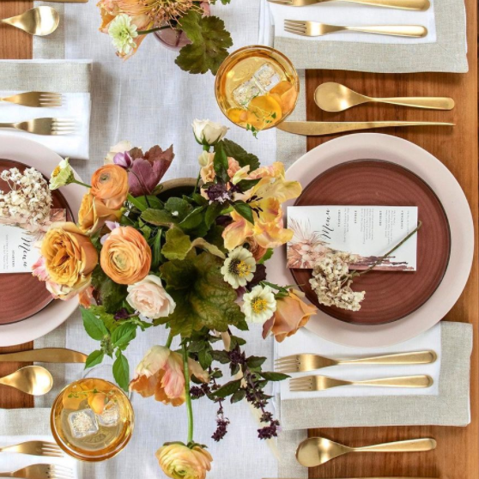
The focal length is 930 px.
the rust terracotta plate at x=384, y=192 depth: 4 ft
